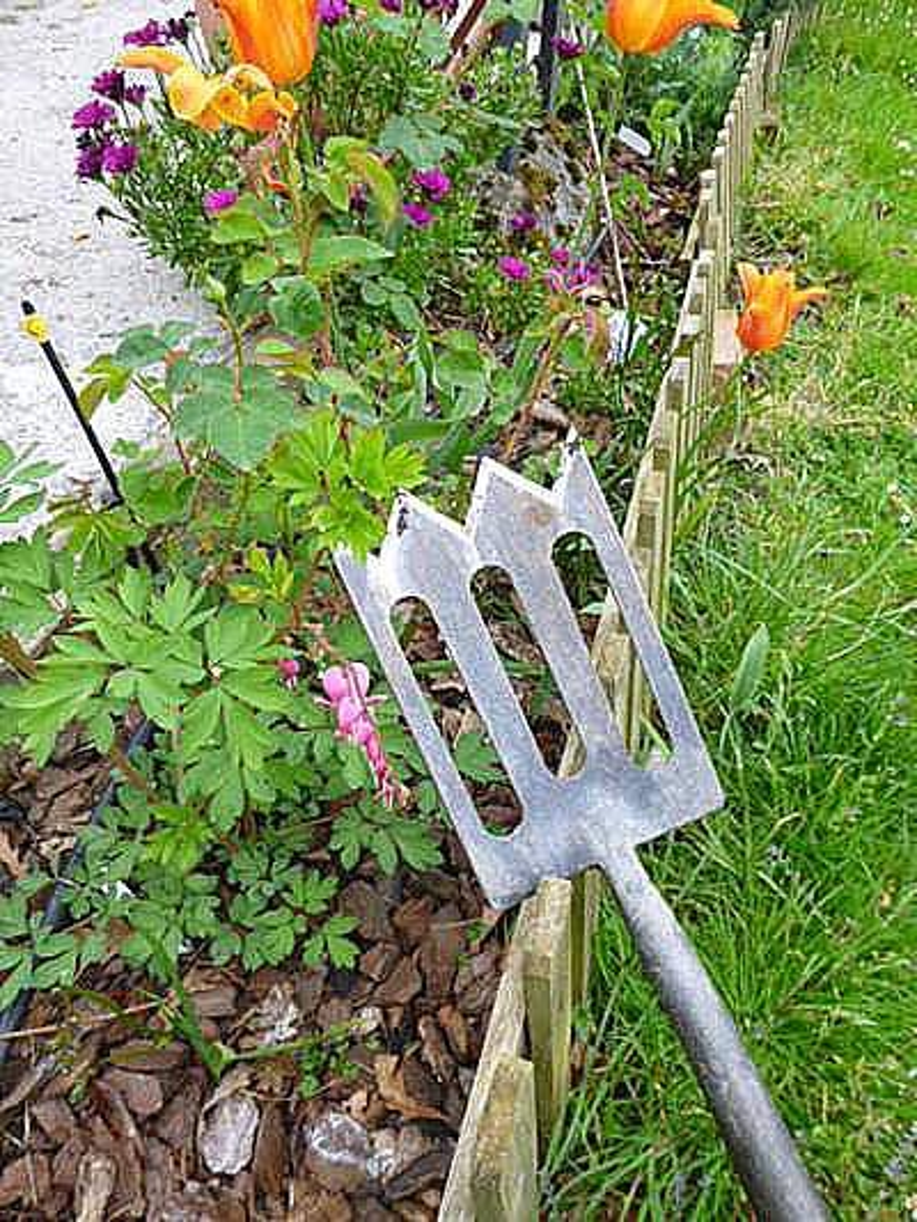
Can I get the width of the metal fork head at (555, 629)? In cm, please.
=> Just about 12.5 cm.
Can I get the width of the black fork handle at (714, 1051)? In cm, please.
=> Just about 2.5 cm.
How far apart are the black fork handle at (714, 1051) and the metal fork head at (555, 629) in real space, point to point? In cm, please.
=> Just about 21.2 cm.
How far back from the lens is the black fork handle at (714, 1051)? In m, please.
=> Approximately 0.849 m.
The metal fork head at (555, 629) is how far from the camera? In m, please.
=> Estimated at 0.879 m.
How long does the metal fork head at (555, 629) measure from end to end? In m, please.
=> 0.200 m, roughly.
